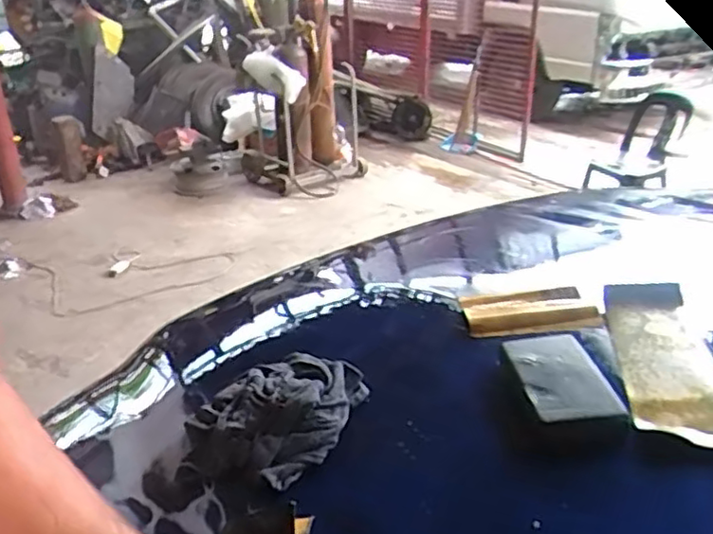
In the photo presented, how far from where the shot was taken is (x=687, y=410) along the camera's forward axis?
57.1cm

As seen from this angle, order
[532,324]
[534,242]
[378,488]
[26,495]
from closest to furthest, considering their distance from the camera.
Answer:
[26,495] → [378,488] → [532,324] → [534,242]

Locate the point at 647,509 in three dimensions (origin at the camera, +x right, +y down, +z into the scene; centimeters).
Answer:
(20.4, 17.1, 47.0)

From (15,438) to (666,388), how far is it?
0.54m

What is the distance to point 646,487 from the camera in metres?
0.49

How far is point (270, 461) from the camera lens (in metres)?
0.54

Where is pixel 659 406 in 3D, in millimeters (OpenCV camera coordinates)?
(264, 122, 583)

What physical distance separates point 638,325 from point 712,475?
220mm

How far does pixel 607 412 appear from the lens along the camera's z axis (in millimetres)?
534

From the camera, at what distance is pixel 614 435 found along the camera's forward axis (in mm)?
534

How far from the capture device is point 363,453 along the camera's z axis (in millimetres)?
569

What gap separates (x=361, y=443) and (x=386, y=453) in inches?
1.04

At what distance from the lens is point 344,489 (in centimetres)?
52.7

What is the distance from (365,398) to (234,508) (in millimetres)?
172

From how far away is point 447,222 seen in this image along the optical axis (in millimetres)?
1466

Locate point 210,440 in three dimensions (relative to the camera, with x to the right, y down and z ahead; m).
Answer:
(-0.131, 0.157, 0.582)

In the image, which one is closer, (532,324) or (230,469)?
(230,469)

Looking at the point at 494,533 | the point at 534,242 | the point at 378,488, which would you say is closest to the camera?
the point at 494,533

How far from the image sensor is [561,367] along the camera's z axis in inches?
23.79

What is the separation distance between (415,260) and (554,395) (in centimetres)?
102.2

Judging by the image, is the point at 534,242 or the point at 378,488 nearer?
the point at 378,488

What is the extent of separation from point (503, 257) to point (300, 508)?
44.15 inches

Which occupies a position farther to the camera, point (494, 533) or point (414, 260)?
point (414, 260)
